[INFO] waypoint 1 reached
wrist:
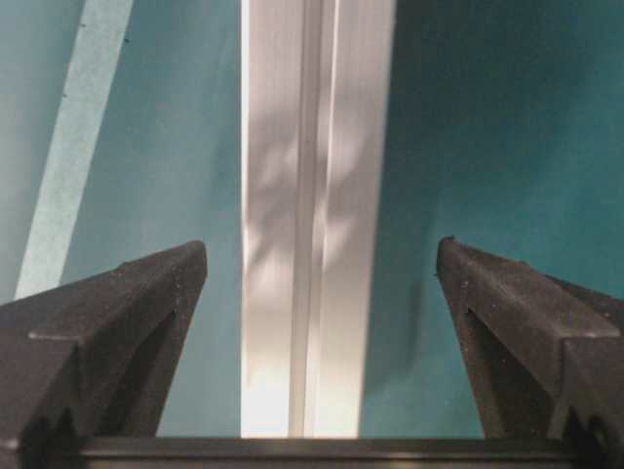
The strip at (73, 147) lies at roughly 7 in from the camera.
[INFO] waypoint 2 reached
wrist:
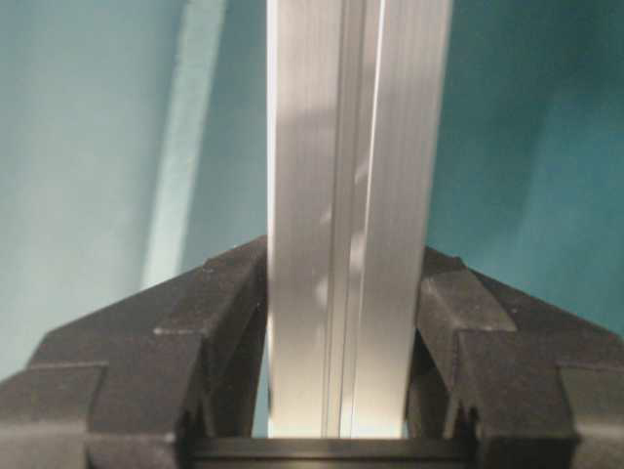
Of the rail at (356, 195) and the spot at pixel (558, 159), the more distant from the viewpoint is the spot at pixel (558, 159).
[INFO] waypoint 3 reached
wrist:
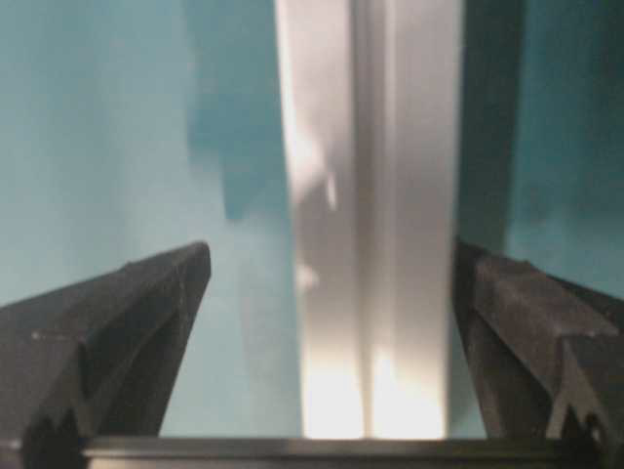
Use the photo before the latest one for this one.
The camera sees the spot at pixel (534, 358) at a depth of 3 in.
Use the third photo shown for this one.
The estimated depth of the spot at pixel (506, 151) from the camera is 7 in.
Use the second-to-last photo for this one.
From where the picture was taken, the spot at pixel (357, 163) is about 4 in away.
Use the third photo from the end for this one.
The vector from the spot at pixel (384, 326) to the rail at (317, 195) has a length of 4 in.
